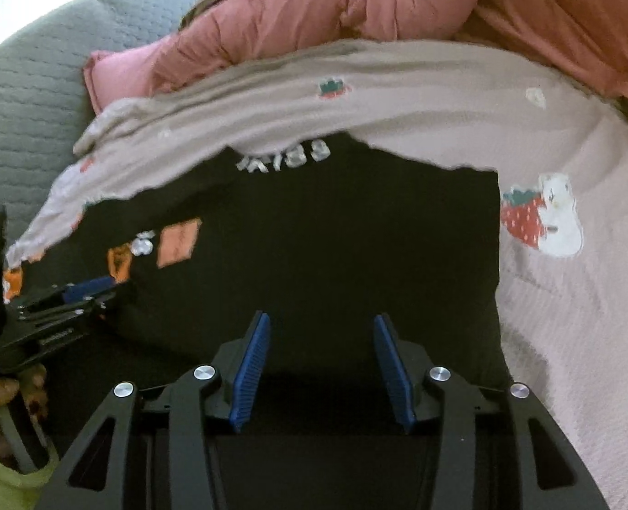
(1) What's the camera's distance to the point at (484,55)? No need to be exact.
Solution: 29 centimeters
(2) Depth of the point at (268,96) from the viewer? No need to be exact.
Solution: 37 centimeters
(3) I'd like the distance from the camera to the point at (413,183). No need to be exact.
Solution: 20 centimeters
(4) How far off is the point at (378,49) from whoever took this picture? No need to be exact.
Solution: 35 centimeters
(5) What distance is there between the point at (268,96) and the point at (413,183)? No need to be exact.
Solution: 29 centimeters
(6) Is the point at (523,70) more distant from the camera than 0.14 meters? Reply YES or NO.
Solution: YES
